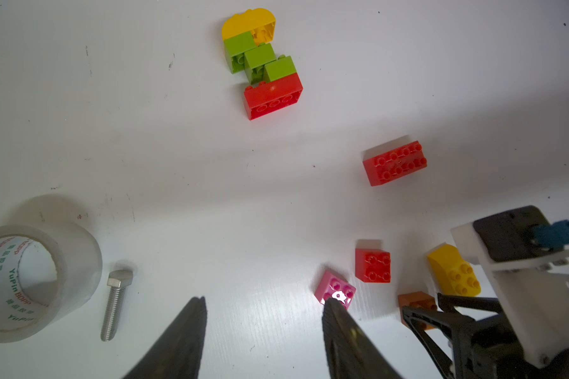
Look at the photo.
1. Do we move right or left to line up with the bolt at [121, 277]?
Left
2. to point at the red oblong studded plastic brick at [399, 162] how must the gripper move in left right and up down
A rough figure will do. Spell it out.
Right sixteen centimetres / up zero centimetres
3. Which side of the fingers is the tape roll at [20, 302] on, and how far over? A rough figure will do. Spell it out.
Left twenty-five centimetres
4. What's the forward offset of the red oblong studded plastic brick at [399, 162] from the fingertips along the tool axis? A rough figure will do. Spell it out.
Eighteen centimetres
